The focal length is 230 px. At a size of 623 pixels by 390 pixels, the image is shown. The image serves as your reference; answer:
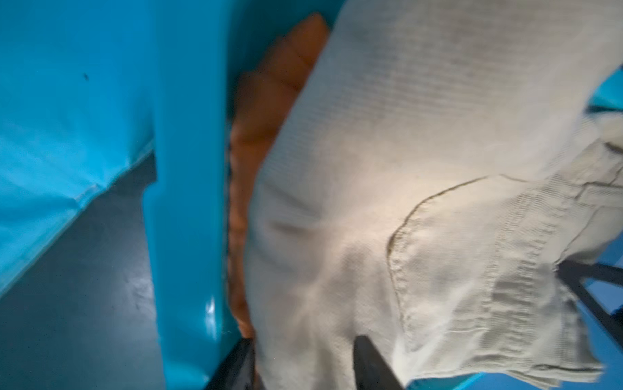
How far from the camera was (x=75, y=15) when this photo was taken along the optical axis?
0.091 m

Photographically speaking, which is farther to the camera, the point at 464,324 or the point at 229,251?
the point at 464,324

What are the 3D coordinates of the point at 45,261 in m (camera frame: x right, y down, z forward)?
(-0.150, 0.035, 0.125)

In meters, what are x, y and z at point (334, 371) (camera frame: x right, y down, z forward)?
(0.009, 0.068, 0.093)

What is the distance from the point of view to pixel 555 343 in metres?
0.187

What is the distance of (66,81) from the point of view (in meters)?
0.097

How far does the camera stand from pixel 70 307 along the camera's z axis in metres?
0.139

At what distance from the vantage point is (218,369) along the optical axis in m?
0.072

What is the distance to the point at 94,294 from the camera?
142 mm

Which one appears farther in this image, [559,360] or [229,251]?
[559,360]

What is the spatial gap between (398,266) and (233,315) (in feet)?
0.269

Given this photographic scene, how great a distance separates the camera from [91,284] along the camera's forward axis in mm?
139

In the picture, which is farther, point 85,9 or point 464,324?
point 464,324

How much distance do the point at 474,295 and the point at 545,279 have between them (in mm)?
68

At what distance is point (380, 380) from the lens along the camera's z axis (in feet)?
0.216

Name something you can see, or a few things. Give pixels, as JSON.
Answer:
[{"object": "basket", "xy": [189, 200]}, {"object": "orange pants", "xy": [264, 111]}]

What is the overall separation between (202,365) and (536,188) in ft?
0.712

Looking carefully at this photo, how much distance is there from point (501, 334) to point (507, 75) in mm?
208
